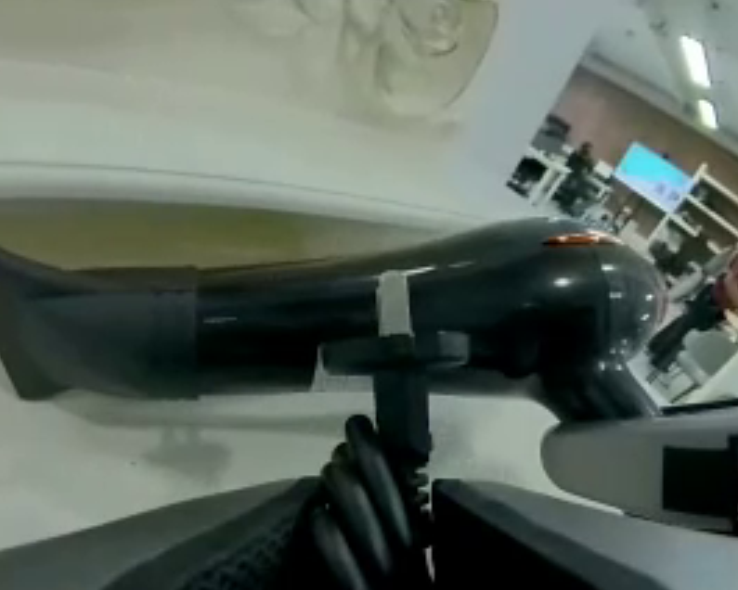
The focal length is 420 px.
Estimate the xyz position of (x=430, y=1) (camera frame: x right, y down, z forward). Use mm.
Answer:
(43, -208, 257)

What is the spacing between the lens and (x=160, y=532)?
7.3 cm

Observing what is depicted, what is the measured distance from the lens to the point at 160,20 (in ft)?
0.608

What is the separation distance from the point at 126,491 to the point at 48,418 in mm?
43

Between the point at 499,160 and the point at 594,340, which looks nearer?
the point at 594,340

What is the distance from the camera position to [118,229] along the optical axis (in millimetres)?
150

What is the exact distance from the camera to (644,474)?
114 millimetres

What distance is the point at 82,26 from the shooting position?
0.163 metres

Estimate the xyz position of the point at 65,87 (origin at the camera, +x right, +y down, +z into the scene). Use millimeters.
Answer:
(-142, -95, 158)

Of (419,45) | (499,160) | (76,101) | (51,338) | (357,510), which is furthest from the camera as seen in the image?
(499,160)

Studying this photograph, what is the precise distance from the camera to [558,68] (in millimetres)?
505

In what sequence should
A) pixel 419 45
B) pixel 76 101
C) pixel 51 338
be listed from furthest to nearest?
1. pixel 419 45
2. pixel 76 101
3. pixel 51 338

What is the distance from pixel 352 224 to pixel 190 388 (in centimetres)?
11.0

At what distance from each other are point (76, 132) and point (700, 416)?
0.232 meters

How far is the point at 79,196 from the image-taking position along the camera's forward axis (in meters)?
0.125

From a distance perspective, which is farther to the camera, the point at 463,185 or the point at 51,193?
the point at 463,185

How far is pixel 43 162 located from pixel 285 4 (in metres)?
0.179

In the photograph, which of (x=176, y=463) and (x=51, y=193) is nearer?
(x=51, y=193)

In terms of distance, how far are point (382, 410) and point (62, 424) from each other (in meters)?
0.130

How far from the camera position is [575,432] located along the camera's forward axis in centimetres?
14.6

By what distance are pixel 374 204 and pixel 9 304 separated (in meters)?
0.161

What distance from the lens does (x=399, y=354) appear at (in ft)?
0.354

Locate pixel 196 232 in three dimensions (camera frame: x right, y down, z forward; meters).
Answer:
(-0.074, -0.027, 0.172)
